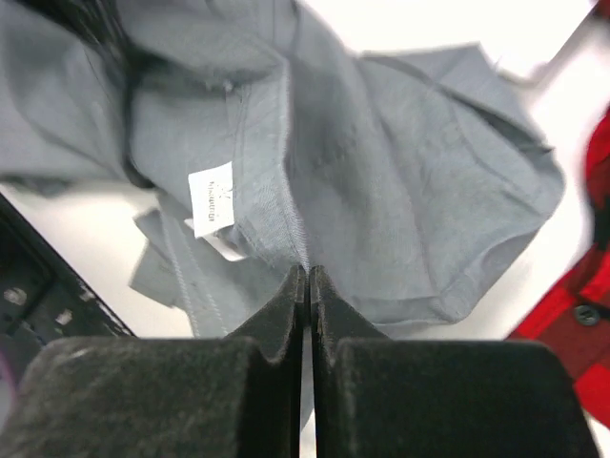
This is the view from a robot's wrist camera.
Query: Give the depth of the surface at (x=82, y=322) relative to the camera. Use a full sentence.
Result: The surface at (x=82, y=322) lies at roughly 0.320m from the camera.
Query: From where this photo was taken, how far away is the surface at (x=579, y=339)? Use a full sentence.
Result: The depth of the surface at (x=579, y=339) is 0.221m.
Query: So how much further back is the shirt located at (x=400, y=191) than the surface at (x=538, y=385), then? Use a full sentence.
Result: The depth of the shirt located at (x=400, y=191) exceeds that of the surface at (x=538, y=385) by 0.186m.
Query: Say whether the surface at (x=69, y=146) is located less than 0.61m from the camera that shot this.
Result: Yep.
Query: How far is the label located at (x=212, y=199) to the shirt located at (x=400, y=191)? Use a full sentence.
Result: The Euclidean distance from the label located at (x=212, y=199) to the shirt located at (x=400, y=191) measures 0.107m.
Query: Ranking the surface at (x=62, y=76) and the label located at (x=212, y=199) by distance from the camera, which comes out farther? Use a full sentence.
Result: Of the surface at (x=62, y=76) and the label located at (x=212, y=199), the more remote from the camera is the surface at (x=62, y=76).
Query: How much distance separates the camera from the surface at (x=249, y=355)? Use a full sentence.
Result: The surface at (x=249, y=355) is at a depth of 0.035m.
